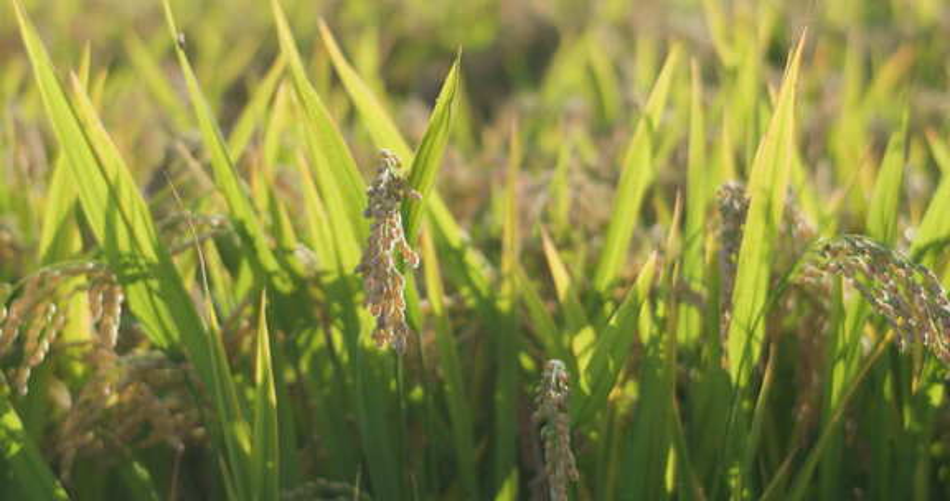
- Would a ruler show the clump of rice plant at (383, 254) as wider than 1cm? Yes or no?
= Yes
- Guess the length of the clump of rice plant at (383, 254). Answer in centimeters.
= 13.0
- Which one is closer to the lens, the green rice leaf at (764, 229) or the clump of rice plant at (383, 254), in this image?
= clump of rice plant
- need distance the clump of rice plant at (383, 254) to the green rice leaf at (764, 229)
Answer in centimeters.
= 39.1
